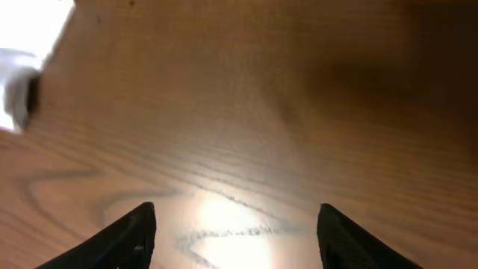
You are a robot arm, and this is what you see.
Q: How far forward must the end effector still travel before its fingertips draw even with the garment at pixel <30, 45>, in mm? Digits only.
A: 190
